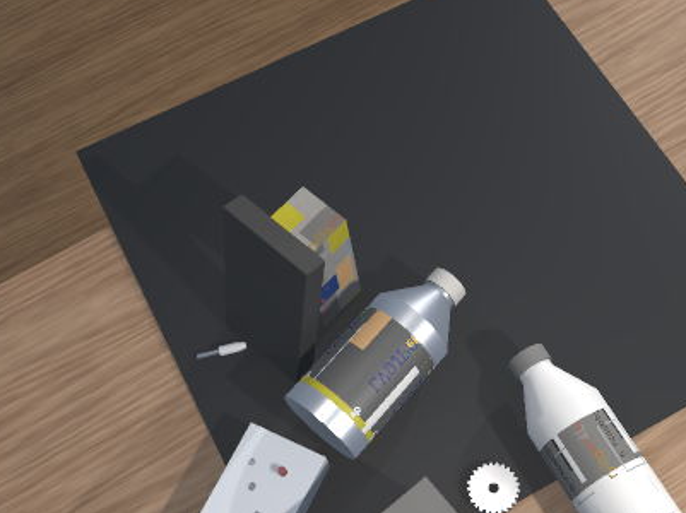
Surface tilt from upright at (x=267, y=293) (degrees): 16
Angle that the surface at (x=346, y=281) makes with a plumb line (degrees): 0
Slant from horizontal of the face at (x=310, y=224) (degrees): 0
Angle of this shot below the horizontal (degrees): 63
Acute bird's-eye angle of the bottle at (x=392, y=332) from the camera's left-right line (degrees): 48
